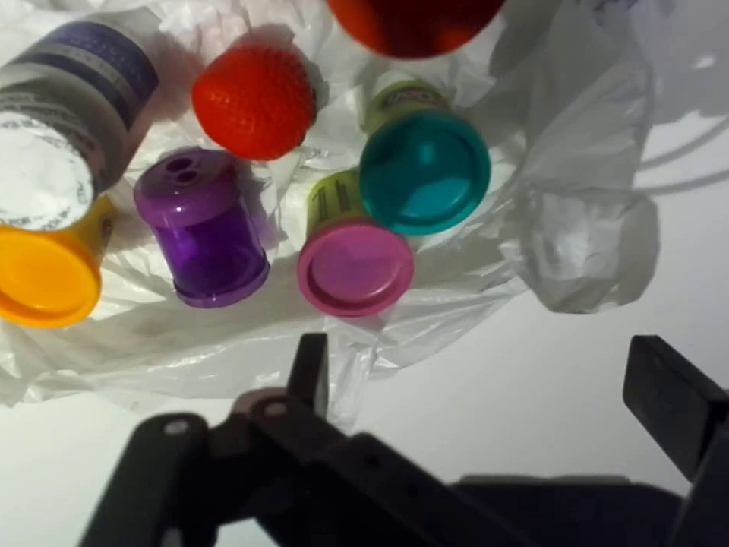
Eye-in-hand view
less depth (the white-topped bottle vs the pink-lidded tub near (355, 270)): white-topped bottle
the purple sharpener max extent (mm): 71
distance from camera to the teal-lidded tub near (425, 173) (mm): 211
